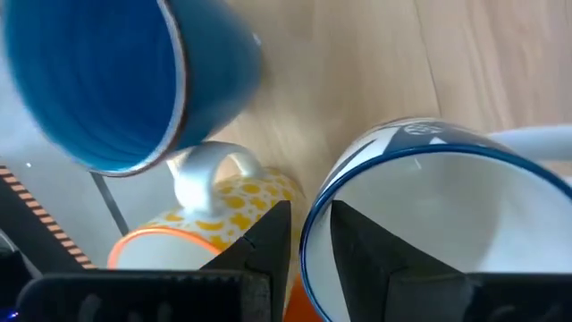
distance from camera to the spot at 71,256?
Along the camera's viewing axis, the spot at 71,256 is 178.0 cm out.
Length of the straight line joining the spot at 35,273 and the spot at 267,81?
Measured in 3D, the distance from the spot at 35,273 to the spot at 267,81 is 260.2 cm.
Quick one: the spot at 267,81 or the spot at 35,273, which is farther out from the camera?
Measured from the camera, the farther of the spot at 35,273 and the spot at 267,81 is the spot at 35,273.
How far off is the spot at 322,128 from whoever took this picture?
The depth of the spot at 322,128 is 19.1 cm.
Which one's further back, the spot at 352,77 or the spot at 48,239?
Of the two, the spot at 352,77 and the spot at 48,239, the farther is the spot at 48,239.
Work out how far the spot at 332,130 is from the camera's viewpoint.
The spot at 332,130 lies at roughly 18.9 cm from the camera.
